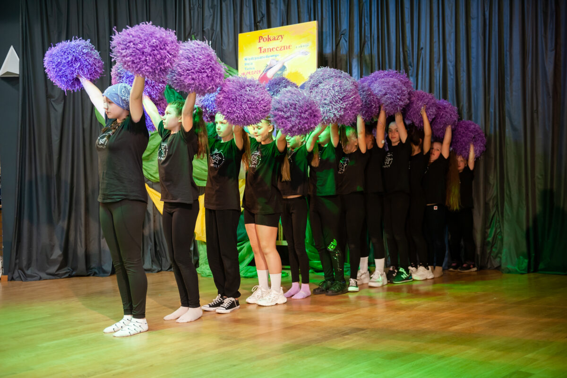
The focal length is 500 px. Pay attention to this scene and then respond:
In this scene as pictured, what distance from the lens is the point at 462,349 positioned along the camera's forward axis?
2.59 metres

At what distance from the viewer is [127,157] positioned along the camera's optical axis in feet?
9.89

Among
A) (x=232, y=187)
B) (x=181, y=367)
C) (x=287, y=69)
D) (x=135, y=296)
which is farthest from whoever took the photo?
(x=287, y=69)

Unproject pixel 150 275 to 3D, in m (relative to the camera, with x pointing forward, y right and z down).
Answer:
(5.64, -1.49, 0.97)

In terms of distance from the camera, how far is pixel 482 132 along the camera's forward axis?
525 centimetres

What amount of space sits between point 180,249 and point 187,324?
0.49m

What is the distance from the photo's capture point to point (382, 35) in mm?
5625

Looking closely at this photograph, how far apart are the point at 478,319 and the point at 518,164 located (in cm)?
261

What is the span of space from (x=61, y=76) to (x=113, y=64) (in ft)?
9.00

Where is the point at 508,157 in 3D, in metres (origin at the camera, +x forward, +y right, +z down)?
(5.27, 2.36, -0.33)

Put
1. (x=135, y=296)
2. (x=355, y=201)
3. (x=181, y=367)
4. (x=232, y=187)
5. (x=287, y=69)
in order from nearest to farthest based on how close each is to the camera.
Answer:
(x=181, y=367) → (x=135, y=296) → (x=232, y=187) → (x=355, y=201) → (x=287, y=69)

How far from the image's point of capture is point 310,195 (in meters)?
4.39

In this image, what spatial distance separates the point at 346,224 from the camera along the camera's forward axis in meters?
4.51

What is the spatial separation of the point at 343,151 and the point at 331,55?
5.93 ft

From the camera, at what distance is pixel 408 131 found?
15.9 feet

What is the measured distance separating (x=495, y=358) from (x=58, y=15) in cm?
587

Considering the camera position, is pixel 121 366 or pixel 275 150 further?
pixel 275 150

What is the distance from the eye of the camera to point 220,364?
2.44 meters

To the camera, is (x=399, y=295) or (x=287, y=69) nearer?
(x=399, y=295)

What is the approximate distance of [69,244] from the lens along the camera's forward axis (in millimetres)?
5797

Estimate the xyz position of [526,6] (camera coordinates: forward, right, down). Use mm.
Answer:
(5164, 2488, -1873)

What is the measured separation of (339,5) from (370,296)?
3.43 meters

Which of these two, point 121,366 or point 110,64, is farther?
point 110,64
